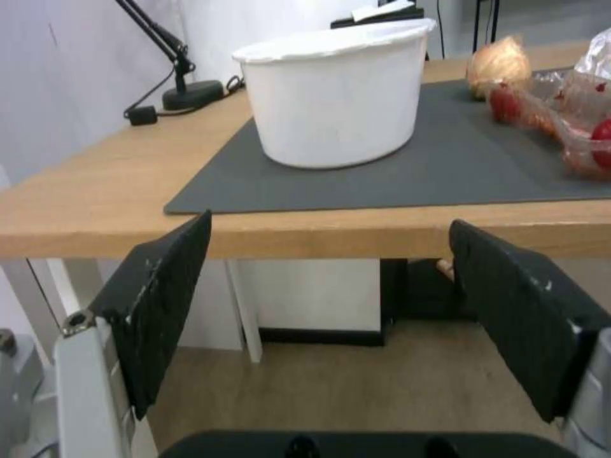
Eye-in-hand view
The picture puts pixel column 595, row 194 at a depth of 227mm.
Pixel column 22, row 232 lies at roughly 345mm from the camera.
Along the camera's viewing axis, pixel column 549, row 274 is 86mm out.
The distance between the lens and pixel column 103, row 229 is 319mm.
